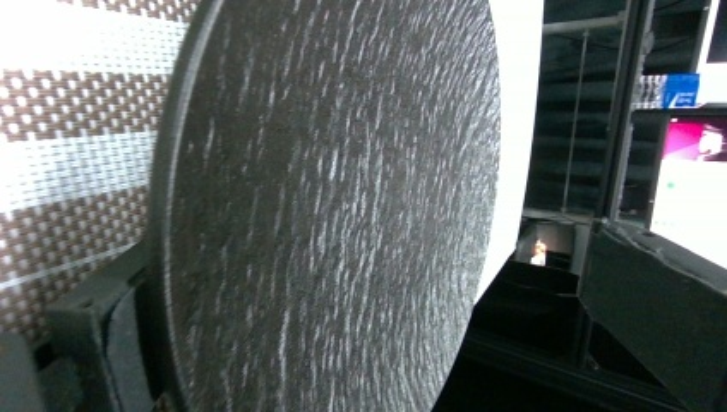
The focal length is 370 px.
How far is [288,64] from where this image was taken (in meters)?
0.09

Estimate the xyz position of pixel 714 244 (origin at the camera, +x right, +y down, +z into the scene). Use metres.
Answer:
(1.196, 0.135, 1.262)

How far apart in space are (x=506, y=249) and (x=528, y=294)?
108.1 centimetres

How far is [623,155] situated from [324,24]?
1.15 m

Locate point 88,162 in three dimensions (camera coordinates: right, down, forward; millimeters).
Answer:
(-51, -8, 69)

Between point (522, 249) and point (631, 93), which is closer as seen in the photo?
point (631, 93)

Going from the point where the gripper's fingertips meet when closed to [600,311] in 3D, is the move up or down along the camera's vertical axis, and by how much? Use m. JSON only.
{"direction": "down", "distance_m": 0.019}

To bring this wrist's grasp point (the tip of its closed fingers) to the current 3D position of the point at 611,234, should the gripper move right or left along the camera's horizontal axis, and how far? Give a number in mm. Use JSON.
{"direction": "right", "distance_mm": 47}

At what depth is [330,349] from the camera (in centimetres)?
12.2

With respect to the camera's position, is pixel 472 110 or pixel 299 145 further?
pixel 472 110

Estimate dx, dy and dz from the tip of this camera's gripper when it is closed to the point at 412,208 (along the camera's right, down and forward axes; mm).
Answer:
(13, -5, 54)

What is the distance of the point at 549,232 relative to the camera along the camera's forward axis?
5.862 feet

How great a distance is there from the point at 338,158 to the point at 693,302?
0.09 metres

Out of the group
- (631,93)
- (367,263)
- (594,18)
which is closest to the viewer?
(367,263)

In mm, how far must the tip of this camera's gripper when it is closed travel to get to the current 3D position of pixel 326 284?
28

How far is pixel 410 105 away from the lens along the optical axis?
15.1 cm

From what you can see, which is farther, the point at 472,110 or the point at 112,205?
the point at 472,110

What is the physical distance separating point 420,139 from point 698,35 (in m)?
1.57

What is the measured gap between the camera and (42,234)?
6.4 centimetres

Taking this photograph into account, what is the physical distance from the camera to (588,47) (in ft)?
4.68

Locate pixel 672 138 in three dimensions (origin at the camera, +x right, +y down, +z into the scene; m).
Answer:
(1.082, -0.233, 1.290)

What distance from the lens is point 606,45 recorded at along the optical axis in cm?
139.2

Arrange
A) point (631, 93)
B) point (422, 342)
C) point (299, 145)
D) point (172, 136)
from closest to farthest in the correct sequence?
1. point (172, 136)
2. point (299, 145)
3. point (422, 342)
4. point (631, 93)

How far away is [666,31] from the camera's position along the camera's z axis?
1272 mm

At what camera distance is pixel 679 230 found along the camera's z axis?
4.298ft

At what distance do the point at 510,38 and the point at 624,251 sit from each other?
0.26m

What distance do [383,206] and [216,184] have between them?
0.08m
